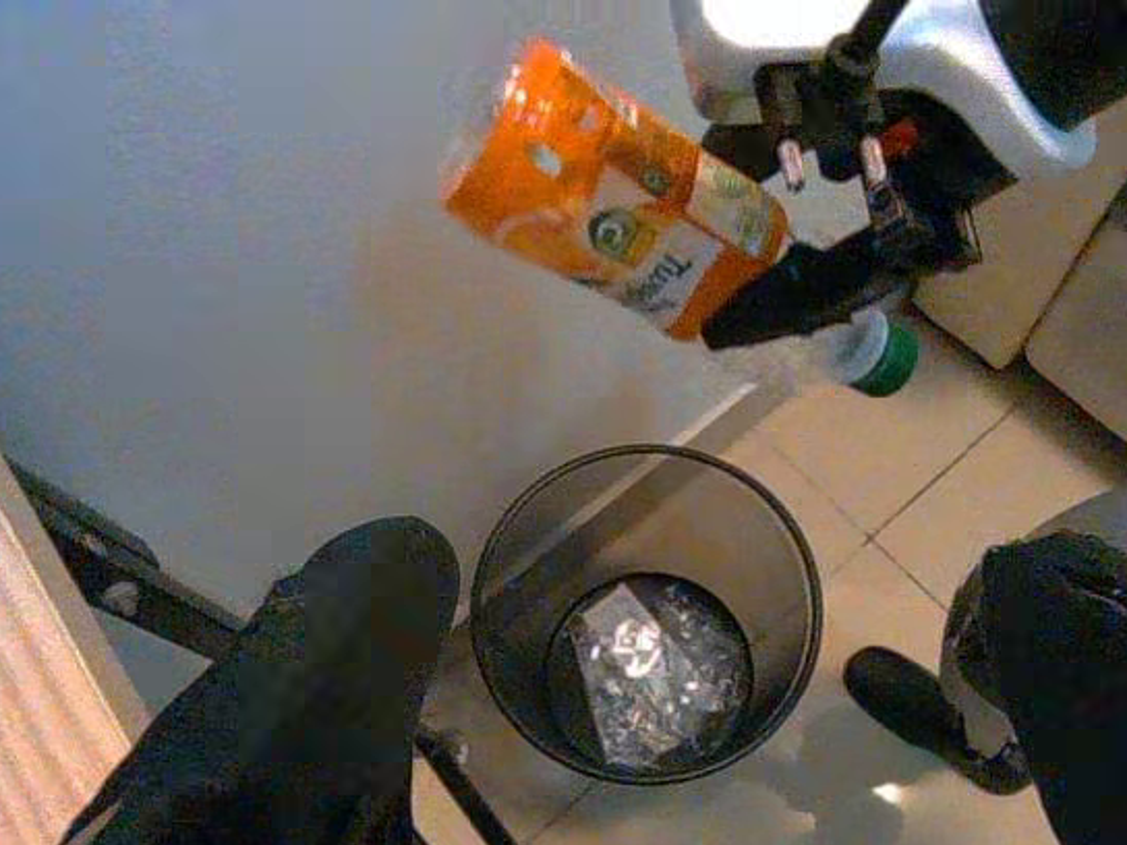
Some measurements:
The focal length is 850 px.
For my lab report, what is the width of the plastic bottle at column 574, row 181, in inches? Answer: Somewhere near 2.0 inches.
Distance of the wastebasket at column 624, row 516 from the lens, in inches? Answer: Approximately 30.9 inches.
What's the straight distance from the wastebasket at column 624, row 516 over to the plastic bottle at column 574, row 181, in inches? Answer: Approximately 22.5 inches.
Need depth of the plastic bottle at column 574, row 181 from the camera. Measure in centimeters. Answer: Maybe 22.1 centimeters.
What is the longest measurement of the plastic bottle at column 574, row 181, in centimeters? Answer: 8.6 centimeters.
